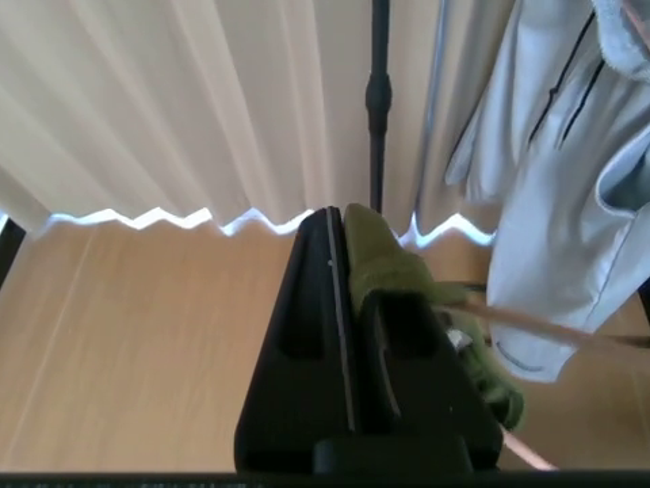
The camera sees pixel (146, 289) at a depth of 143 centimetres.
Of pixel (127, 279) and pixel (576, 21), the more distant from the viewpoint is pixel (127, 279).
Along the camera's viewing axis, pixel (218, 220) is 142 centimetres out.
From the lens, pixel (58, 376) is about 132 centimetres away.
The estimated depth of pixel (169, 283) from the camera is 142 centimetres.
The vector from pixel (146, 289) to pixel (127, 279) has a length of 9 centimetres.
The distance from the camera to pixel (163, 331) is 135 centimetres.
